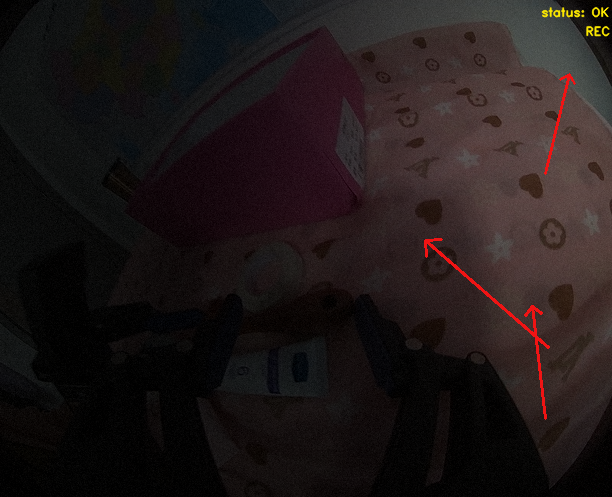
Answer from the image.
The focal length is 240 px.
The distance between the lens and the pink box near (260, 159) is 14.1 cm.
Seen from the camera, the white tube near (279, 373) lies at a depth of 11.7 cm.
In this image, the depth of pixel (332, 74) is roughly 16.8 cm.
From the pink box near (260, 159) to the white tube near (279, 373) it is 12.8 cm.
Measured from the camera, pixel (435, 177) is 13.9 cm away.
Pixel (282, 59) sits 26.2 cm from the camera.
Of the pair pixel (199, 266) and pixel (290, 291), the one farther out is pixel (199, 266).
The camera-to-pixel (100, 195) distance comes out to 86.4 cm.
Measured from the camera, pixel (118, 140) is 51.4 cm away.
